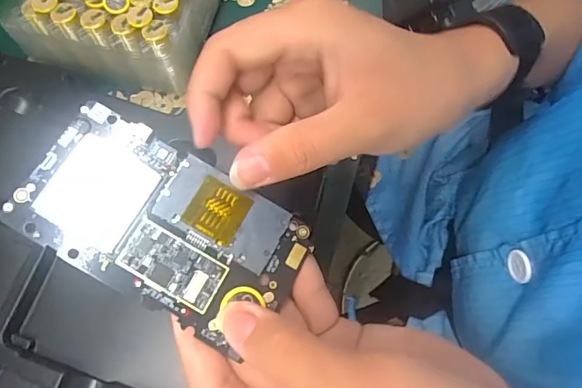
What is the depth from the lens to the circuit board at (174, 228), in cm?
20.7
